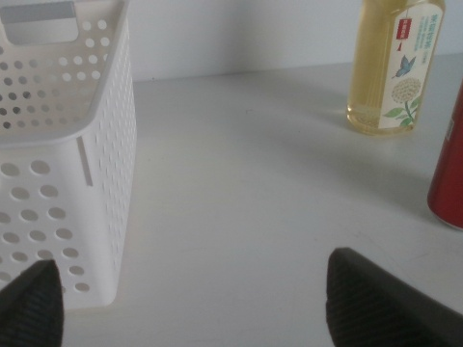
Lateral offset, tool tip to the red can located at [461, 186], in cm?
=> right 19.4
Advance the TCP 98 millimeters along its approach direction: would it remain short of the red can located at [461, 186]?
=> yes
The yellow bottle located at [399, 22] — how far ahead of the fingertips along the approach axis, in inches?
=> 11.7
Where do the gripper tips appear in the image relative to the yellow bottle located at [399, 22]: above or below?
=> below
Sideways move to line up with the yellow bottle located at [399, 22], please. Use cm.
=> right 18.2
